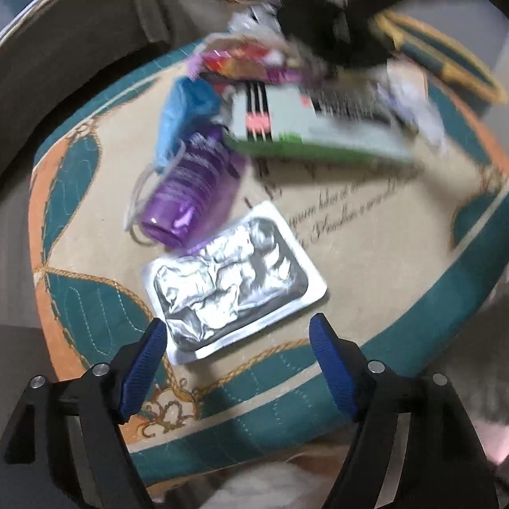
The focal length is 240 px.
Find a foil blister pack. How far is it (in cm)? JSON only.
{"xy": [235, 278], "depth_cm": 14.1}
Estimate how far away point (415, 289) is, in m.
0.12
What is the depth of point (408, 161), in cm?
13.1
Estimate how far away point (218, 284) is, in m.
0.14
